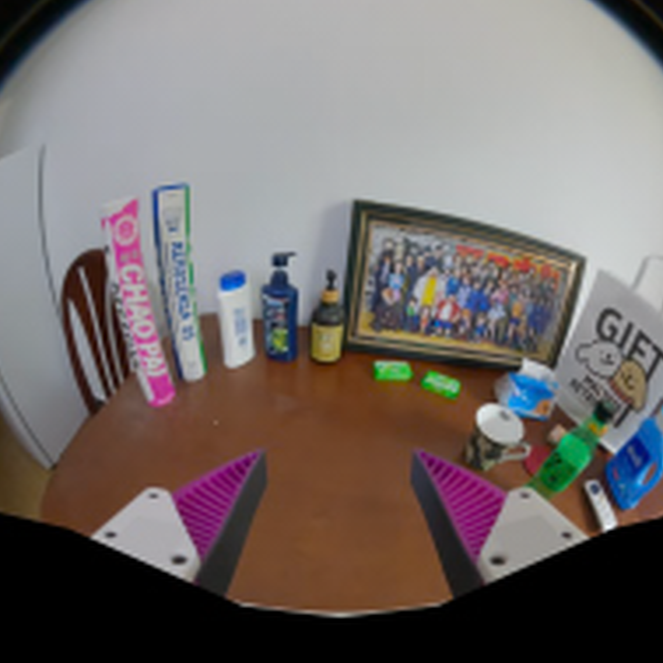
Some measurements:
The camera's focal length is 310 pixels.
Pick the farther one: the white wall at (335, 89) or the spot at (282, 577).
white wall at (335, 89)
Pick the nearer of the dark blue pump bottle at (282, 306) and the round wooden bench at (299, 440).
round wooden bench
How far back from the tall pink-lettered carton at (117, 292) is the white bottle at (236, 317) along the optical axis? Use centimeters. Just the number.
22.1
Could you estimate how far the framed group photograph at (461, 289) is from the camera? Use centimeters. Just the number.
66.6
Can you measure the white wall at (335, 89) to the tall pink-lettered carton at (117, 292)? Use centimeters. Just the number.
60.3
